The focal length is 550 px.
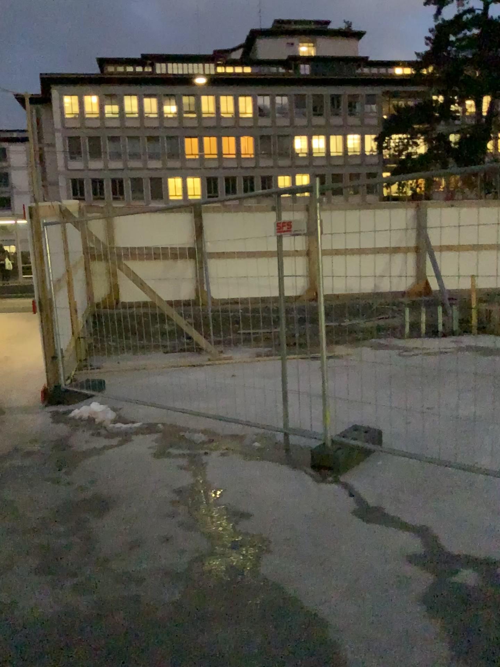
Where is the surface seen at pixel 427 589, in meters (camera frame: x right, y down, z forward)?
(0.81, 1.19, 2.51)

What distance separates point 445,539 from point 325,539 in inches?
24.8

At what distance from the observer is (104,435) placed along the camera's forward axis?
4859 millimetres

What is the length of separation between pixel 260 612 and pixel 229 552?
50cm

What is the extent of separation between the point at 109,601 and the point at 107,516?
854 millimetres

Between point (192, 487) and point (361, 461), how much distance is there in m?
1.24

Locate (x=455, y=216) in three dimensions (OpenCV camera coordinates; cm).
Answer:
(122, -65, 326)

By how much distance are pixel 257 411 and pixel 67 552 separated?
1.90 metres

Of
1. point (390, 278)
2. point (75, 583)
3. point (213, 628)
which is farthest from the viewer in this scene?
point (390, 278)

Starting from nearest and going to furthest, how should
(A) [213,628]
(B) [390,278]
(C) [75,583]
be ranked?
(A) [213,628], (C) [75,583], (B) [390,278]

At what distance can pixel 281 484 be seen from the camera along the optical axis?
368 cm

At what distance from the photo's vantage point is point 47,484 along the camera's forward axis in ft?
12.5

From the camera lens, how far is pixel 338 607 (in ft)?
7.84

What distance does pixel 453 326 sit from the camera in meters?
3.36

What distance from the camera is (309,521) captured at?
3158mm

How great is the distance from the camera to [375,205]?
140 inches

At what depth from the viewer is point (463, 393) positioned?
3.38 m

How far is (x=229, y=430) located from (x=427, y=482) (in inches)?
67.7

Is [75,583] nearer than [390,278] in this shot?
Yes

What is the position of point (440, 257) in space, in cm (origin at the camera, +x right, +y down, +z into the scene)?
(116, -41, 335)

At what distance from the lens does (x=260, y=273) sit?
418cm
